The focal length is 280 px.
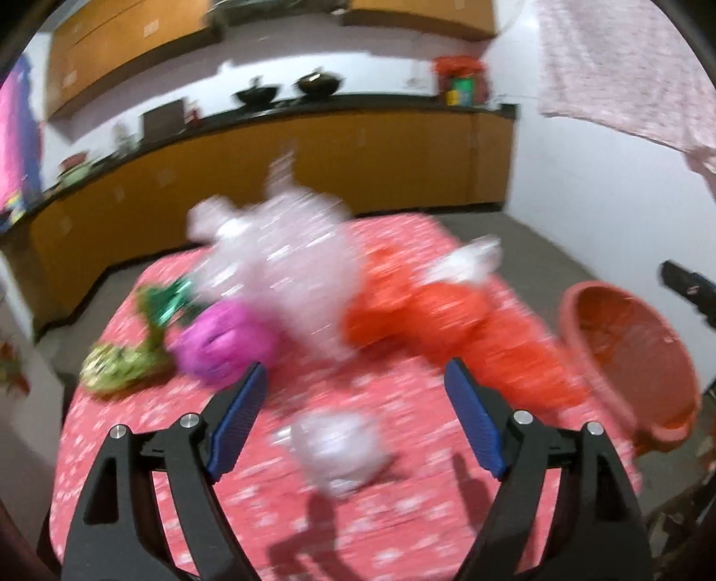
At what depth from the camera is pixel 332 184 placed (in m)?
1.531

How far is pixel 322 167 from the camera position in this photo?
4.785 ft

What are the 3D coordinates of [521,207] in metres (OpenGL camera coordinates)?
(1.174, 0.589, -1.659)

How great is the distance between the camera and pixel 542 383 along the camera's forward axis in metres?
0.141

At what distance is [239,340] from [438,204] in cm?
177.3

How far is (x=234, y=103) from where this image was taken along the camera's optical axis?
1506 millimetres

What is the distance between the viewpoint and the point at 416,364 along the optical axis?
235 millimetres

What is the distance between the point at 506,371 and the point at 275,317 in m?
0.177

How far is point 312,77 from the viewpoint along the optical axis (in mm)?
1256

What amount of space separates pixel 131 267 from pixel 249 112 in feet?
4.413

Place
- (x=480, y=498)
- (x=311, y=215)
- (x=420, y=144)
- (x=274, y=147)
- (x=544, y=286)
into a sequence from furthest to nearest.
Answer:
(x=420, y=144)
(x=274, y=147)
(x=544, y=286)
(x=311, y=215)
(x=480, y=498)

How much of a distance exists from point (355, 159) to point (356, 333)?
4.823 feet

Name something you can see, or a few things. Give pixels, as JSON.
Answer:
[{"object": "red table", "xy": [403, 528]}]

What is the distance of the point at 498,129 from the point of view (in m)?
1.458

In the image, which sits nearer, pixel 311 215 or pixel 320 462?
pixel 320 462

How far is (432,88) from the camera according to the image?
5.562 feet

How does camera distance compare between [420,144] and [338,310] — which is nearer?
[338,310]

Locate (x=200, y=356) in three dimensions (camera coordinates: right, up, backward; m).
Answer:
(-0.115, -0.049, -0.175)
